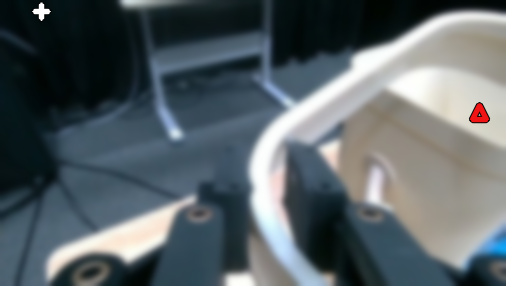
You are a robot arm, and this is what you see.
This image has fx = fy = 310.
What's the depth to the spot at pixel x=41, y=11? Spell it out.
one hundred fifty-six centimetres
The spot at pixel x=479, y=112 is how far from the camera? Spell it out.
thirty-three centimetres
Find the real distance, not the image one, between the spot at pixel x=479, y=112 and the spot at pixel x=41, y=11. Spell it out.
one hundred ninety-five centimetres
